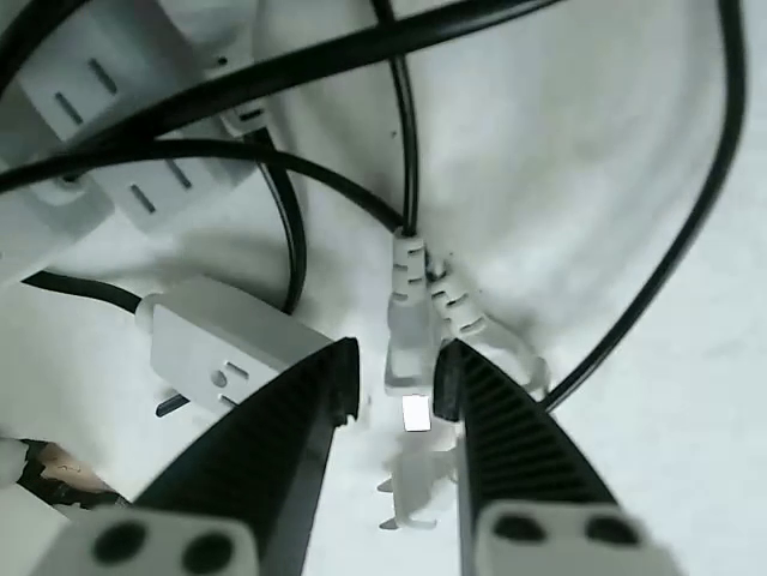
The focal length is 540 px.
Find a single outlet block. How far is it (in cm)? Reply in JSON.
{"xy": [223, 347], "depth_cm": 13.4}
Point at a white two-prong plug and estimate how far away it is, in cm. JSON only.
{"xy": [406, 330], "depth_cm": 13.0}
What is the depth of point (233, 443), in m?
0.094
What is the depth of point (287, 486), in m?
0.086
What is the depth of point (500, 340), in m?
0.139
